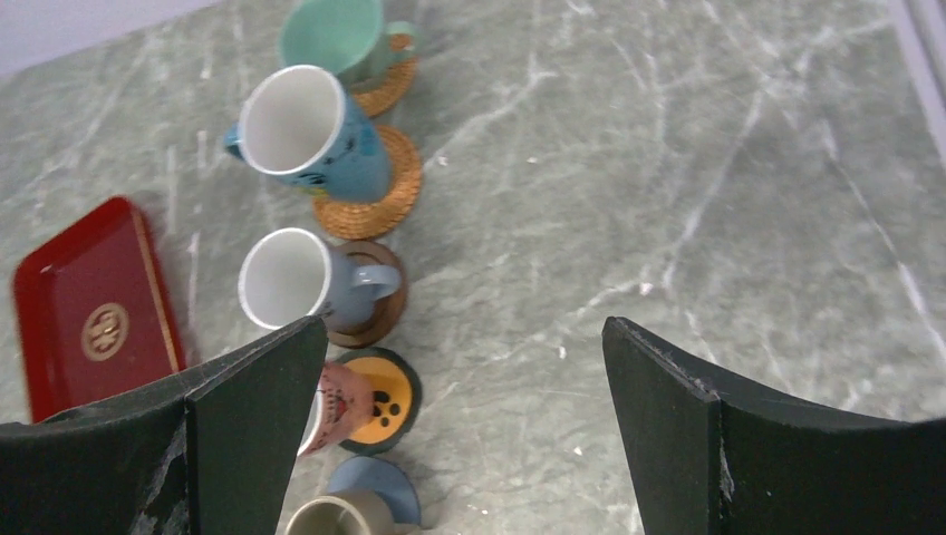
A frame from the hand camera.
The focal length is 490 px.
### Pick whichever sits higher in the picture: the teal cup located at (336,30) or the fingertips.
The teal cup located at (336,30).

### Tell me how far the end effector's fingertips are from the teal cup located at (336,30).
36.9 centimetres.

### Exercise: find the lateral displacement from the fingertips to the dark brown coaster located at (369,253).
Left 8.8 centimetres.

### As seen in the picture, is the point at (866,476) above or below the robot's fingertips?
Below.

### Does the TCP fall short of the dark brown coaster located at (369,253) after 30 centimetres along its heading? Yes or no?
No.

